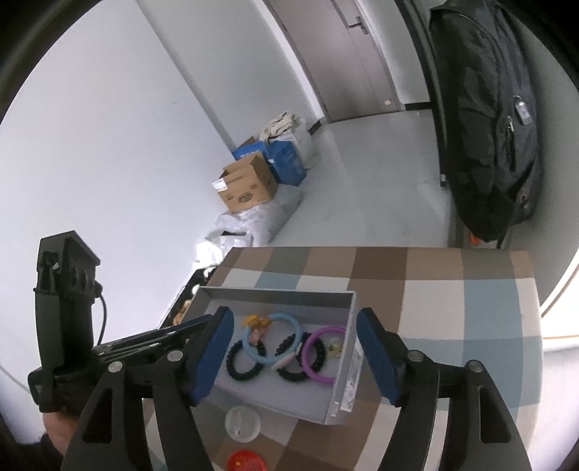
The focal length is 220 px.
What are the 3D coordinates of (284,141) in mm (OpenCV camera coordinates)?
(-68, -683, 1263)

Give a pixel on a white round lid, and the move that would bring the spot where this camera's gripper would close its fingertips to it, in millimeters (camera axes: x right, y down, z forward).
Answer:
[242,422], offset (-52, 130, 38)

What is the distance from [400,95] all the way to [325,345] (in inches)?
92.94

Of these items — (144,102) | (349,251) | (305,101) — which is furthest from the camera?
(305,101)

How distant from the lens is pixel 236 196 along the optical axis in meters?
1.10

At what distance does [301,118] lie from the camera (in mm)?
1361

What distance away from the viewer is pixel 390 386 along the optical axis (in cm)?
6.4

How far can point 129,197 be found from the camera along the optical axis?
76.8 centimetres

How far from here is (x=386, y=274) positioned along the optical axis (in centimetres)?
22.6

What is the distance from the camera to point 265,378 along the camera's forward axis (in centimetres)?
19.6

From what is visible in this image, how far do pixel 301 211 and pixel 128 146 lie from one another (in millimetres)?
948

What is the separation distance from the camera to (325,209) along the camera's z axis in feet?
3.60

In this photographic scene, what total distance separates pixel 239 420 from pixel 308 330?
4.71 inches

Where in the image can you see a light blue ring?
[290,321]

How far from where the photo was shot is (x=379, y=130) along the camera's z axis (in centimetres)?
156.1

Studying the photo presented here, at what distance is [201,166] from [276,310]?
1.10 metres

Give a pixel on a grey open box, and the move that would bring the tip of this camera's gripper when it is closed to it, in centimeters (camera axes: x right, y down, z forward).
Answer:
[275, 295], offset (-1.9, 0.3, 6.8)

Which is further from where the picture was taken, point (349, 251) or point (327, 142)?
point (327, 142)

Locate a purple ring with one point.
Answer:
(318, 377)

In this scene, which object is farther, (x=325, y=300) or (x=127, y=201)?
(x=127, y=201)

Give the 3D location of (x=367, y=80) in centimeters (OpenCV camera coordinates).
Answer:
(70.9, -167.3, 162.3)
